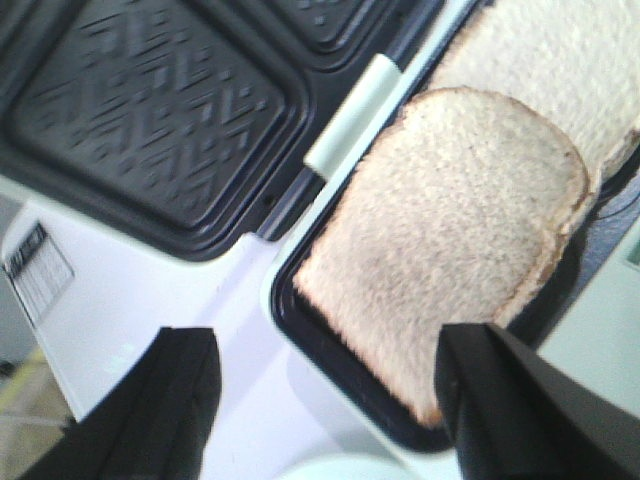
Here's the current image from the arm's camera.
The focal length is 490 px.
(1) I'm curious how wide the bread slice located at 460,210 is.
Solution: Just about 5.3 inches.
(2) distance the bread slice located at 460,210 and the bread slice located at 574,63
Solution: Somewhere around 3.1 inches.
